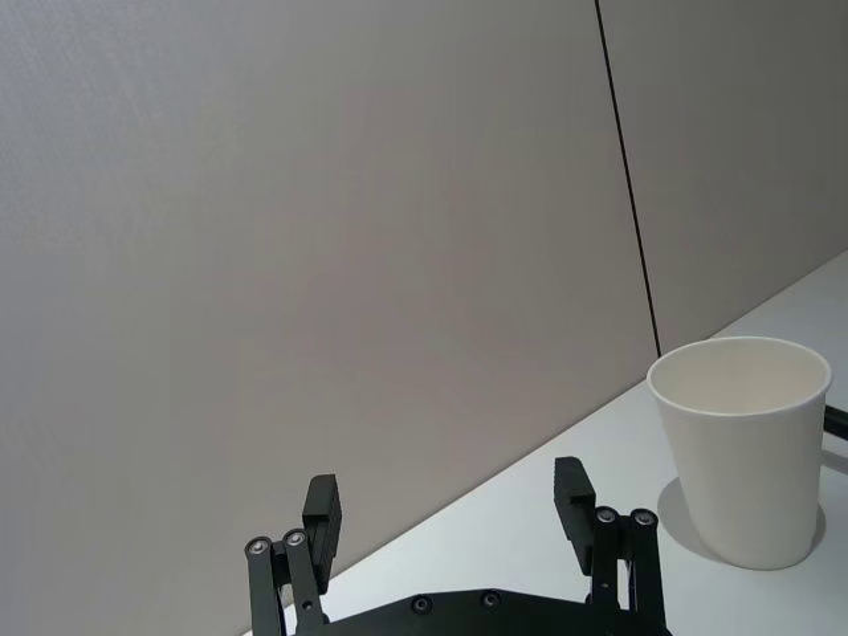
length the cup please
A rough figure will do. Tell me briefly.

The object referred to as the cup is roughly 13 cm long.

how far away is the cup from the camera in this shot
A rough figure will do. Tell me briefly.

The camera sees the cup at a depth of 32 cm.

